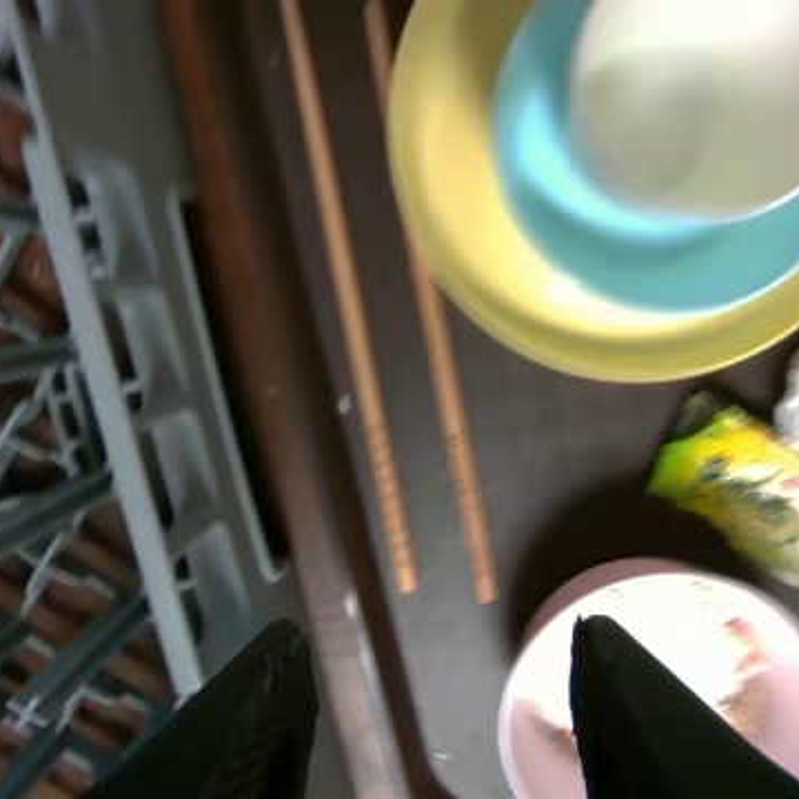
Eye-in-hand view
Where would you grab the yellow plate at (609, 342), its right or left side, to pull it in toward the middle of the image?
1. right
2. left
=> 2. left
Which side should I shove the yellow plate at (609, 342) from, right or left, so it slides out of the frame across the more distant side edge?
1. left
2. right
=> 2. right
